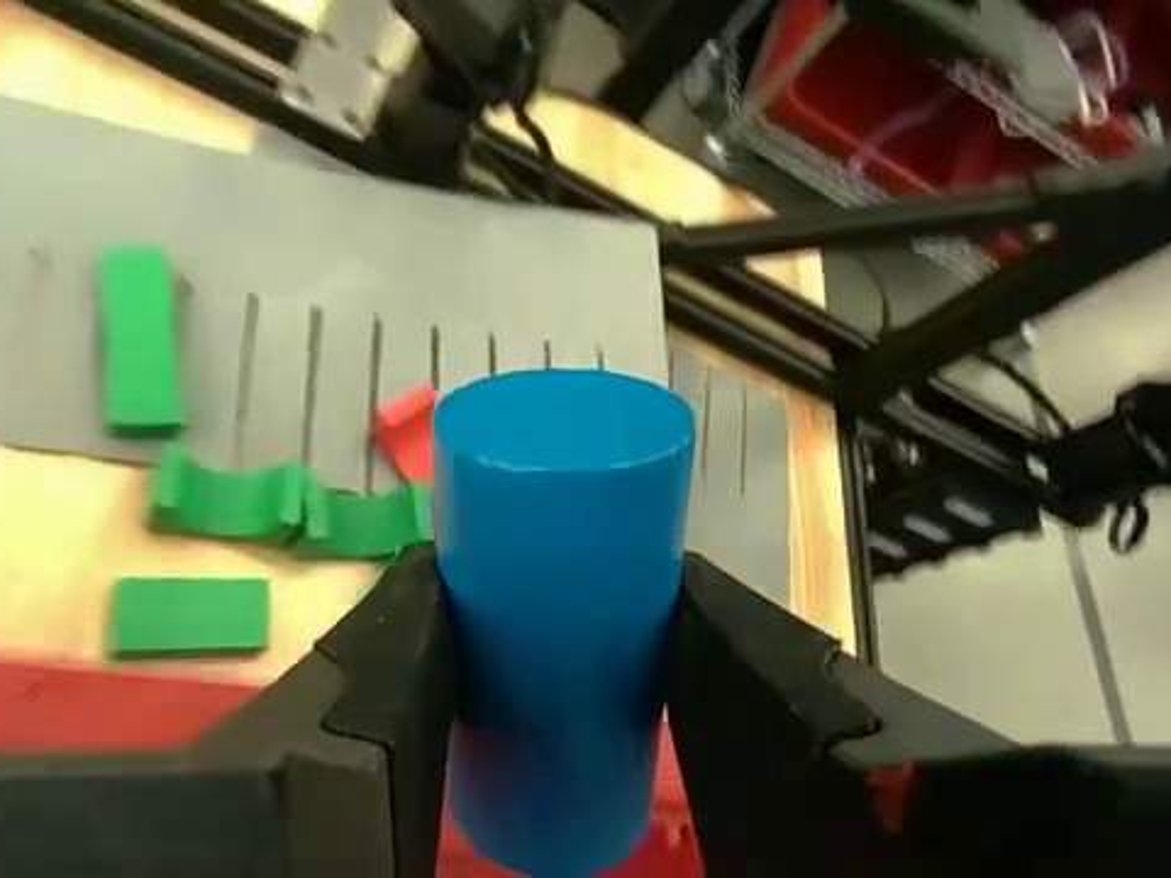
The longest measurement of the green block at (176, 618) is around six centimetres.
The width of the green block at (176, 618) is three centimetres.
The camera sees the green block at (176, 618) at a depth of thirty-two centimetres.
